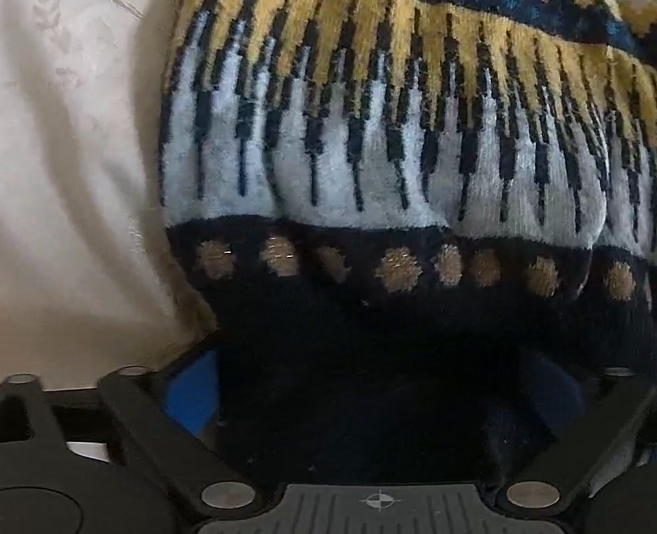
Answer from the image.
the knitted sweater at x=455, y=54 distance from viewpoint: 147mm.
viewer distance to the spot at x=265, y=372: 129mm.
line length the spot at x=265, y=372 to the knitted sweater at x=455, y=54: 109mm.
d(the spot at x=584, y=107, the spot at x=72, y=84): 160mm.
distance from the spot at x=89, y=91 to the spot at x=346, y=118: 72mm.
